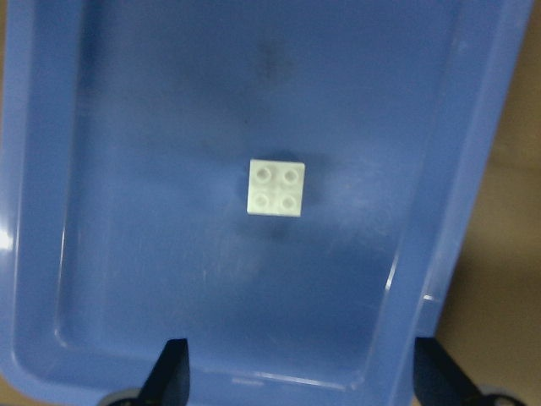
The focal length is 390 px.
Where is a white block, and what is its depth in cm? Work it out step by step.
Location: (276, 182)
Opposite edges: (273, 215), (277, 161)
Apparent size = sqrt((277 - 273)^2 + (215 - 161)^2) = 54 px
Real size: about 3.6 cm
Depth = focal length * real size / apparent size = 390 * 3.6 / 54 = 26.0 cm
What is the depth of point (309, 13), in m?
0.250
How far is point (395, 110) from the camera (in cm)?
26.5
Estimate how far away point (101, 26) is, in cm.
25.3
